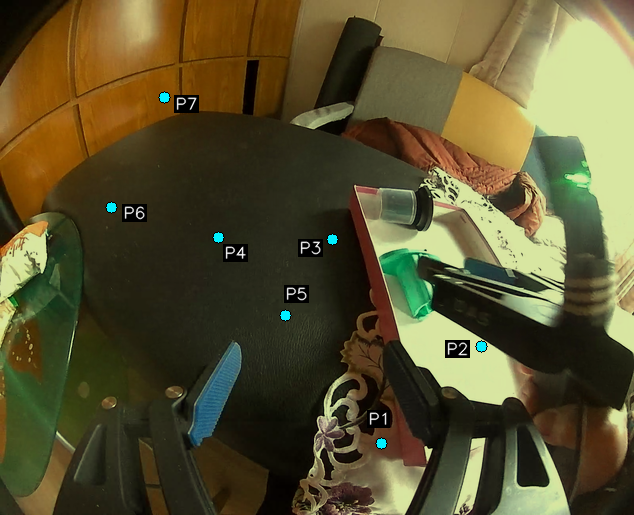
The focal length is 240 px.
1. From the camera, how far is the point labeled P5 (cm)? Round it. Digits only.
20
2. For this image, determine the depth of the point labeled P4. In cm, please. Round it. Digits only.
25
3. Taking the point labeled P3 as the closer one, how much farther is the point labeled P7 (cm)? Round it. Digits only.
26
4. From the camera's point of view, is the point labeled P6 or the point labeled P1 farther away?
point labeled P6
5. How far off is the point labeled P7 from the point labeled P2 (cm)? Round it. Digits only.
100
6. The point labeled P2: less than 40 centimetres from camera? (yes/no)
Yes.
